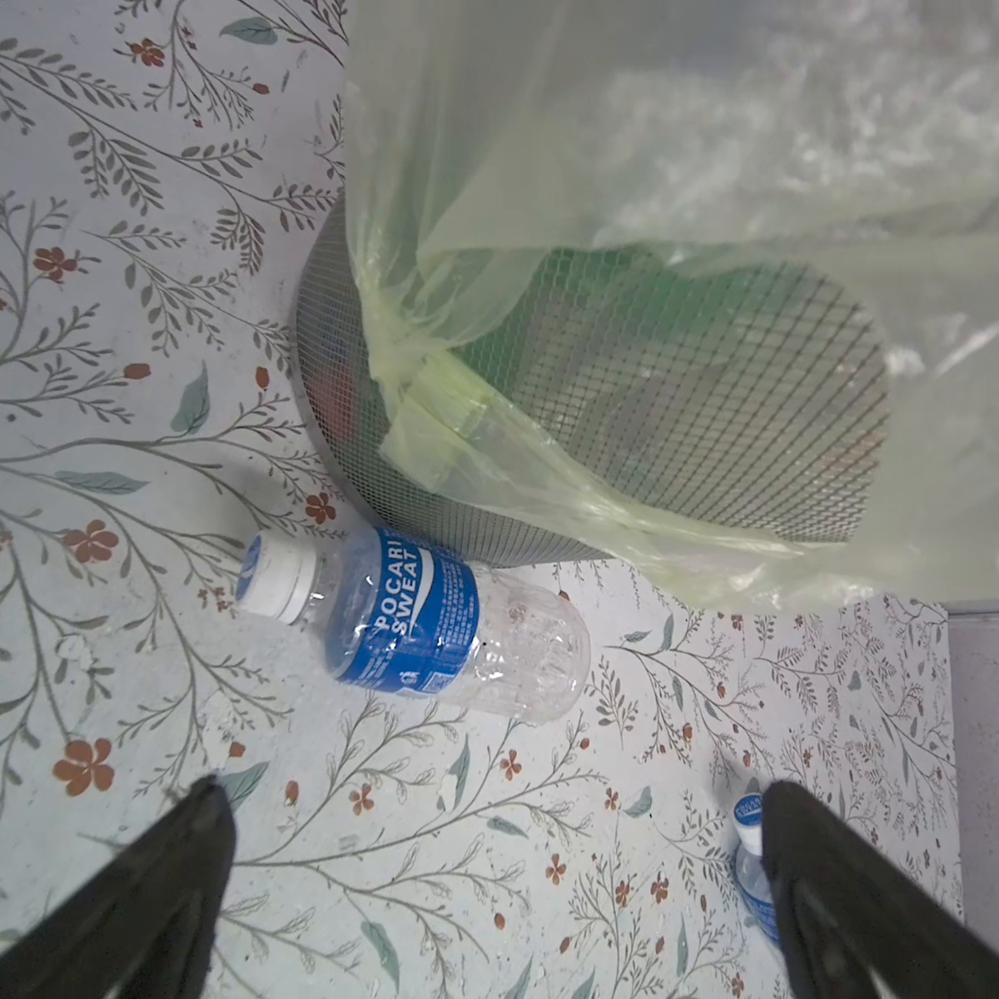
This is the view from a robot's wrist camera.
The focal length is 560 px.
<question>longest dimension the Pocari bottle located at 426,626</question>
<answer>16.6 cm.</answer>
